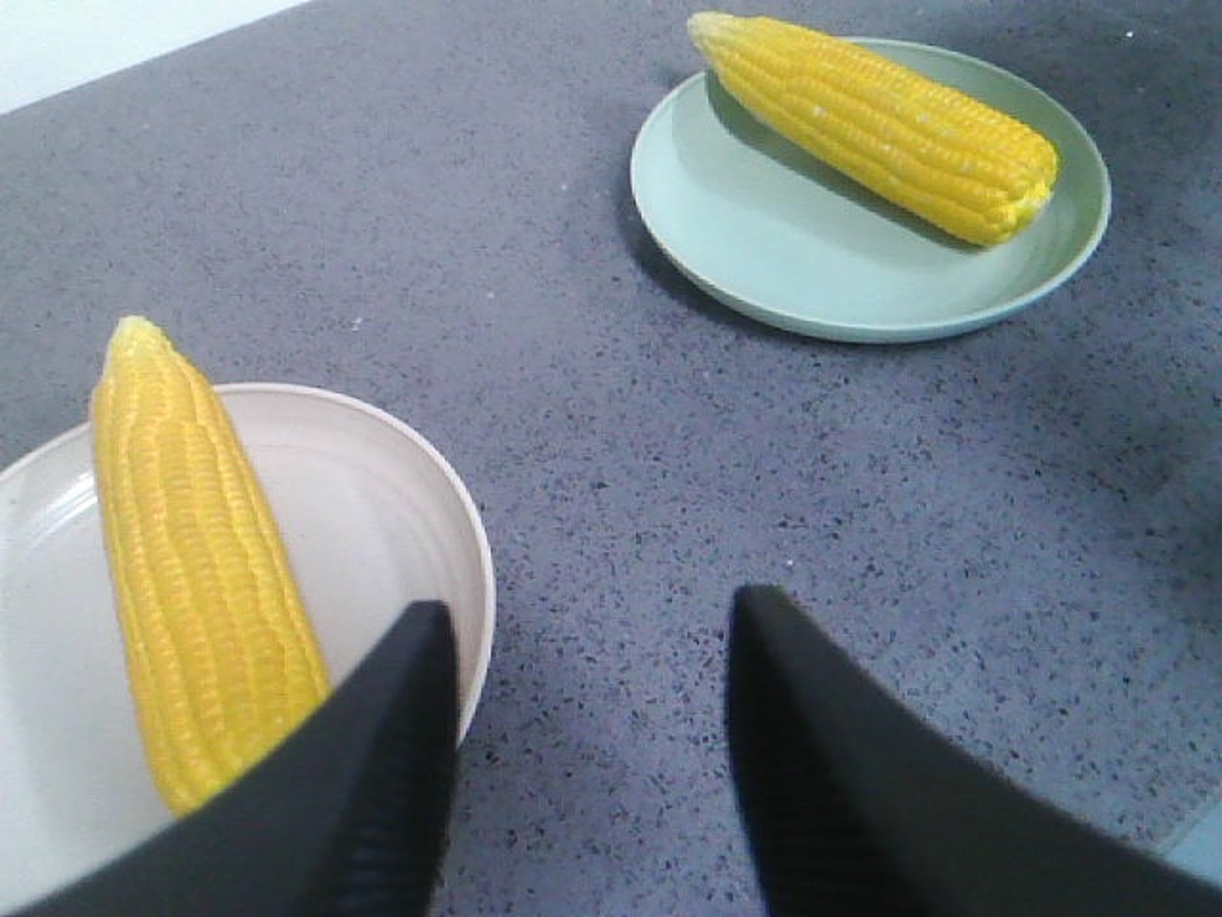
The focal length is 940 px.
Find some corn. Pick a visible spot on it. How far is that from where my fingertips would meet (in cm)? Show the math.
Where the fingertips would meet: pixel (588, 662), depth ≈ 12.0 cm
Corn: pixel (905, 134), depth ≈ 37.8 cm
Forward = object depth - fingertip depth = 37.8 - 12.0 = 25.8 cm
Right of the fingertips ≈ 12.7 cm
Down from the fingertips ≈ -14.7 cm
Straight-line distance = sqrt(forward^2 + right^2 + down^2) = sqrt(25.8^2 + 12.7^2 + (-14.7)^2) = 32.3 cm
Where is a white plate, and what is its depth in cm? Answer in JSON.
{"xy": [379, 520], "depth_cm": 32.2}
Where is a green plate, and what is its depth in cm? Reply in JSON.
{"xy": [783, 239], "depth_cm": 39.9}
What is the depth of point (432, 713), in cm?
9.9
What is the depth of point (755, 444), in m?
0.34
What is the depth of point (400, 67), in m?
0.52
